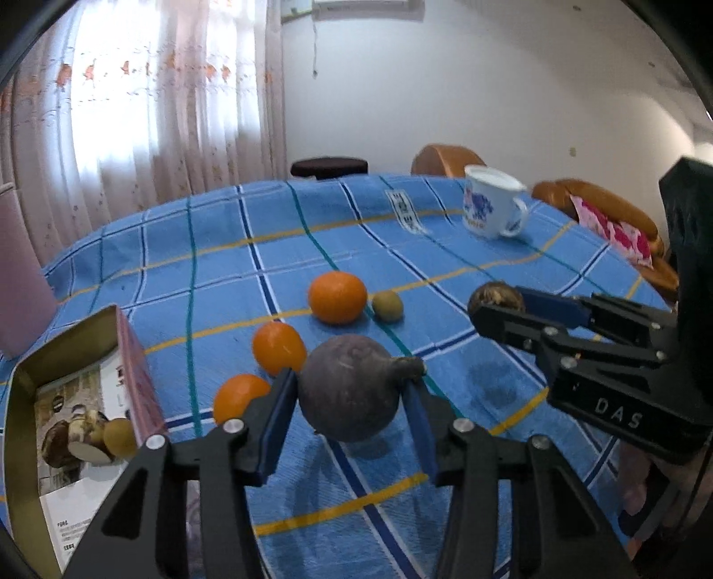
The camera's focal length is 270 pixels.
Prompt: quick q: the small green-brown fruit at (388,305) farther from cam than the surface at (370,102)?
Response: No

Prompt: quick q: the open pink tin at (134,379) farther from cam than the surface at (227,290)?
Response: No

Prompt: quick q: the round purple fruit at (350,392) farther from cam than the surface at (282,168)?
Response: No

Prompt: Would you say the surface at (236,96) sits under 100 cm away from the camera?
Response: No

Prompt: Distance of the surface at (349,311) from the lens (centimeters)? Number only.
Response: 21.2

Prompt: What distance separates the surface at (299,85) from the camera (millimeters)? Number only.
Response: 1828

